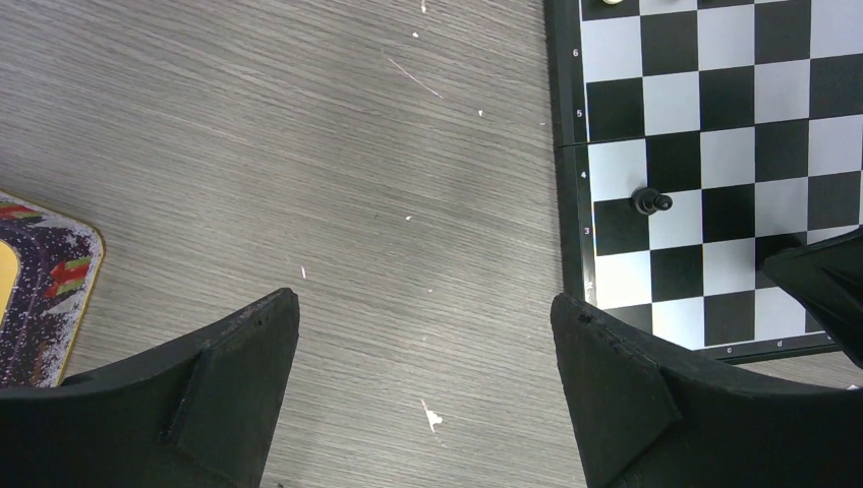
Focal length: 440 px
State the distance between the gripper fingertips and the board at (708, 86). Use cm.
20.8
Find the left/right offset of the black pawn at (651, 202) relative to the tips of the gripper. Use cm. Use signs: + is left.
-12.4
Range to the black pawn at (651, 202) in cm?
24.1
